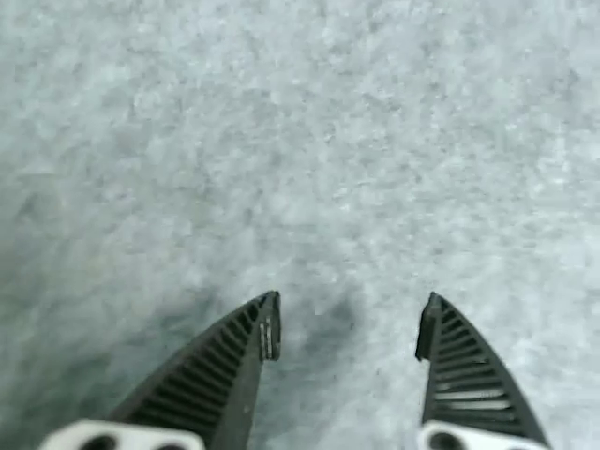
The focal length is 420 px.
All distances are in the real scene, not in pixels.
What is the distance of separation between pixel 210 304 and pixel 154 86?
0.096 meters

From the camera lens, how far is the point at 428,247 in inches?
6.29

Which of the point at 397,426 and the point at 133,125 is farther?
the point at 133,125

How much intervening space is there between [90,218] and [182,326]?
5.5cm

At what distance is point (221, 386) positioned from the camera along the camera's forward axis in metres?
0.089

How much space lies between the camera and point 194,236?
0.521 feet

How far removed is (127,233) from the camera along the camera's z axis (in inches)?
6.27

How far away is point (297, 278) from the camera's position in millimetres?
155

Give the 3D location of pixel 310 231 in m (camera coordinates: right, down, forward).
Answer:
(0.000, 0.002, 0.160)

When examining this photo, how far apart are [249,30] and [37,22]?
9.7 centimetres

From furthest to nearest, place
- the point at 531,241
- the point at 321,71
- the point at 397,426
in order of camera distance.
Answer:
the point at 321,71
the point at 531,241
the point at 397,426

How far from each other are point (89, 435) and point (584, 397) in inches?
5.98

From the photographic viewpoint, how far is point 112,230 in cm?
16.0

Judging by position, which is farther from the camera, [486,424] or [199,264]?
[199,264]

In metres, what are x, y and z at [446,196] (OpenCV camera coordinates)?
(0.053, -0.011, 0.166)

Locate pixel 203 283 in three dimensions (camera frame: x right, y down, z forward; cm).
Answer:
(-3.9, 2.1, 15.4)

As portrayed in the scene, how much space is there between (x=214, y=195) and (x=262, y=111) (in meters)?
0.041

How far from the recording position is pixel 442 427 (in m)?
0.073

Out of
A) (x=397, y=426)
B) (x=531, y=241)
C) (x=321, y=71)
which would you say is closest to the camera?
(x=397, y=426)

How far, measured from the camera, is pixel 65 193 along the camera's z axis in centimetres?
16.4

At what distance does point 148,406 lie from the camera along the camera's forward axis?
8.2 cm

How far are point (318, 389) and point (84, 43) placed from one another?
0.174 meters
